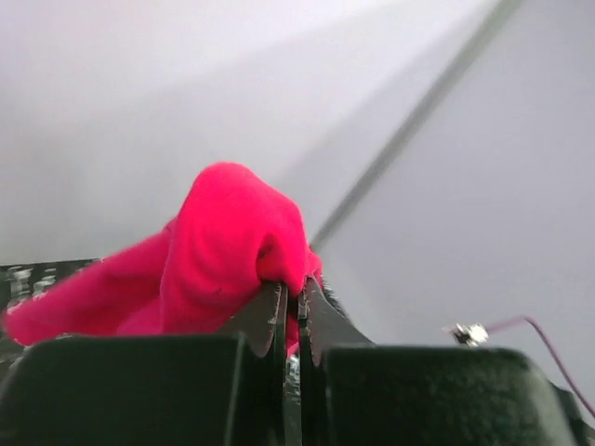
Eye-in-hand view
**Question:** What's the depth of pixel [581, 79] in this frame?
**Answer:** 70.9 cm

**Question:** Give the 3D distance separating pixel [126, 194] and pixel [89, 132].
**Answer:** 16.4 cm

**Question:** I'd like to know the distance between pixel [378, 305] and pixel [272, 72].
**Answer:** 71.9 cm

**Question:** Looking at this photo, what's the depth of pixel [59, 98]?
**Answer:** 50.6 cm

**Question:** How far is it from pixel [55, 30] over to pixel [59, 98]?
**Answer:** 9.4 cm

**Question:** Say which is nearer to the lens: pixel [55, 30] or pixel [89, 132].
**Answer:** pixel [55, 30]

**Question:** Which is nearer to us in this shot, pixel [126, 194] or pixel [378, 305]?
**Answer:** pixel [126, 194]

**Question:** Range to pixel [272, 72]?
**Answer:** 65.4 cm

